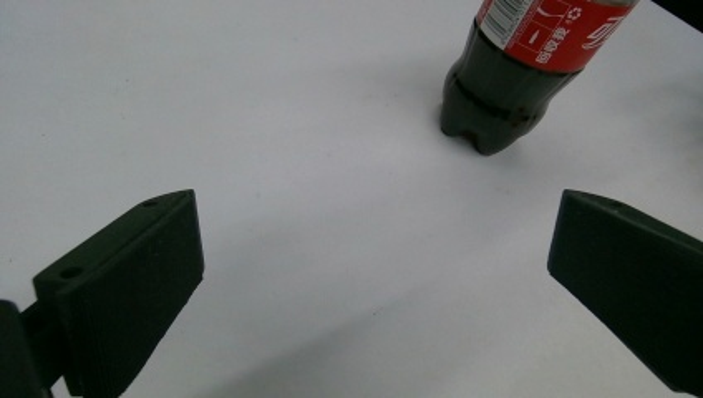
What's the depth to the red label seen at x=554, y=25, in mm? 154
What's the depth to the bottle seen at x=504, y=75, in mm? 179
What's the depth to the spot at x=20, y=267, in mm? 134
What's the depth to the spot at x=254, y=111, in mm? 204
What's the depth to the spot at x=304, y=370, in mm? 135
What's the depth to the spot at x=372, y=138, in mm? 211
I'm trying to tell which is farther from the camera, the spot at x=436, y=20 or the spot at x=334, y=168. spot at x=436, y=20
